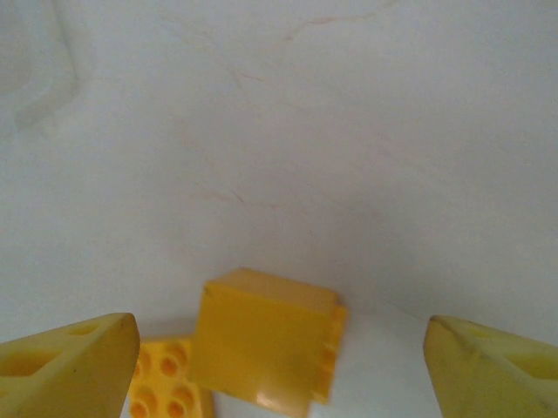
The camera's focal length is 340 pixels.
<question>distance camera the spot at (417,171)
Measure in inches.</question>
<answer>About 4.7 in</answer>
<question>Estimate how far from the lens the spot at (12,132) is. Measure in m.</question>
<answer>About 0.164 m</answer>
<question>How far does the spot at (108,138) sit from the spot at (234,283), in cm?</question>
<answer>About 9.2 cm</answer>
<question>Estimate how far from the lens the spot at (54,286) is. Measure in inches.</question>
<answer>About 6.2 in</answer>
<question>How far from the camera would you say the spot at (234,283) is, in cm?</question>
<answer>About 11.0 cm</answer>
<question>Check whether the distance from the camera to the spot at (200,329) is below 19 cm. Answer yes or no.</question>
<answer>Yes</answer>
